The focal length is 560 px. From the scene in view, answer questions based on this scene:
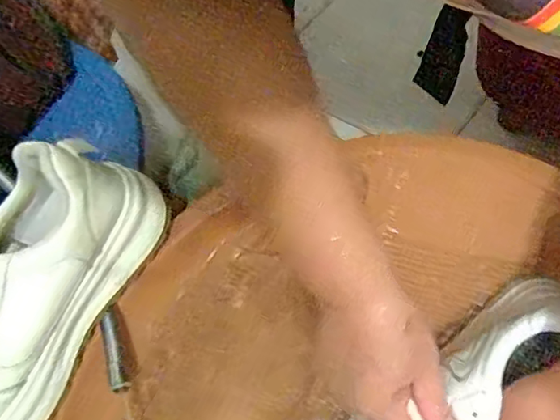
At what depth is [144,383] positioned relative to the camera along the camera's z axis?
482 millimetres

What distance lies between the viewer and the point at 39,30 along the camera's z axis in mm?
800

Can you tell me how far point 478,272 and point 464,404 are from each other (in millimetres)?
132

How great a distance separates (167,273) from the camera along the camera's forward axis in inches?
19.87

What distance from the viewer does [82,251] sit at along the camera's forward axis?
0.410 m

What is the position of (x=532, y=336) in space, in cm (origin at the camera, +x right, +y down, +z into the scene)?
(16.5, 8.3, 33.8)

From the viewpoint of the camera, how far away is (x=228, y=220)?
515mm

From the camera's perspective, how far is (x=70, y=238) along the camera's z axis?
40.5cm

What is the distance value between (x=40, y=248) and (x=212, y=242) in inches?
5.91

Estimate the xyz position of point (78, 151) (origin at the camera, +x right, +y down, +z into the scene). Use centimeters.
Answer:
(-13.5, -4.0, 42.3)

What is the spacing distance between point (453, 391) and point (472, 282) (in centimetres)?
11.7

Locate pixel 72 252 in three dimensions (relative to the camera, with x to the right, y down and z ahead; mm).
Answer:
(-133, 29, 405)

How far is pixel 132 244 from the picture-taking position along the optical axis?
17.50 inches

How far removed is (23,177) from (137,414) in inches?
7.90

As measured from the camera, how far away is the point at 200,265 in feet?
1.674

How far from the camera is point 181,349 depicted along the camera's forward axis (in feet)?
1.622
